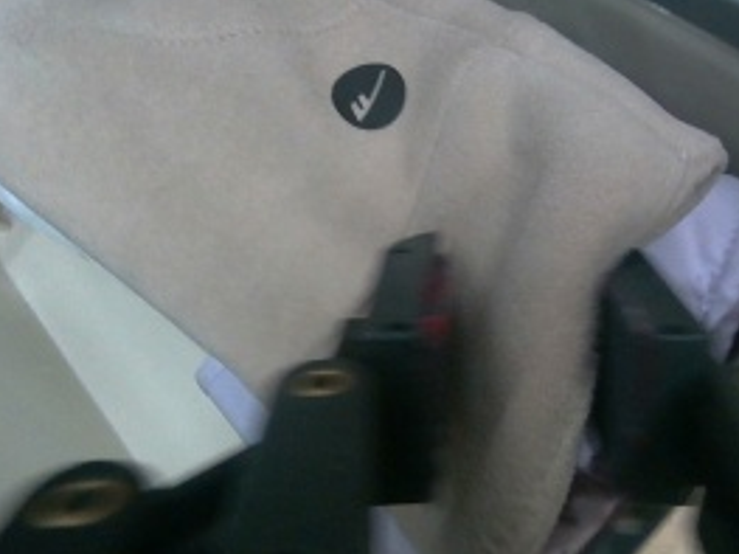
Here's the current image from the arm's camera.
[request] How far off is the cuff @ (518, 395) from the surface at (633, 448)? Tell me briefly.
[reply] About 1.9 cm, straight-line.
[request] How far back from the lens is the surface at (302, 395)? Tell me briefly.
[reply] I'd say 7.0 cm.
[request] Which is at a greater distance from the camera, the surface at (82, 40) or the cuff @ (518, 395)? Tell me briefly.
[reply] The surface at (82, 40) is further away.
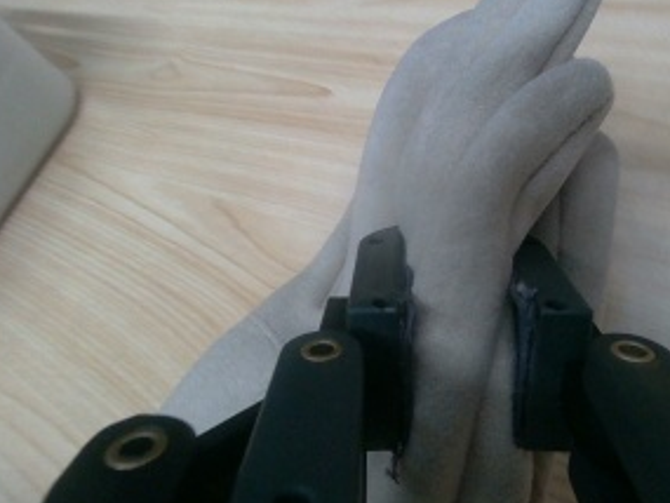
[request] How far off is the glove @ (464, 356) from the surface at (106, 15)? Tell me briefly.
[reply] About 32.1 cm, straight-line.
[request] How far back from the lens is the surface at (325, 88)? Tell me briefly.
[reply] I'd say 20.8 cm.
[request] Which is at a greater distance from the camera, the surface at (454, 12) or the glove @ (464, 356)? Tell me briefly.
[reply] The surface at (454, 12) is further away.
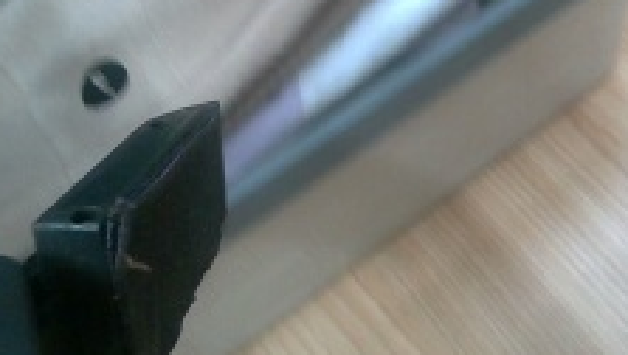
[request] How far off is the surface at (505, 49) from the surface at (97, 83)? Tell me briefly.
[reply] About 11.4 cm, straight-line.
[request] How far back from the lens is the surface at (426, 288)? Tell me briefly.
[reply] I'd say 21.5 cm.
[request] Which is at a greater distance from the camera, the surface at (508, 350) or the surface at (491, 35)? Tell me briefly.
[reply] The surface at (508, 350) is further away.
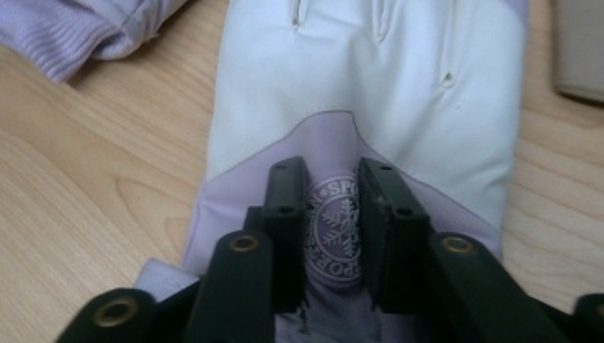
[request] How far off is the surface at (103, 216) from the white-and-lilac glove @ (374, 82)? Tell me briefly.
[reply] About 11.3 cm, straight-line.
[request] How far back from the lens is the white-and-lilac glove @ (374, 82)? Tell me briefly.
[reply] I'd say 11.3 cm.
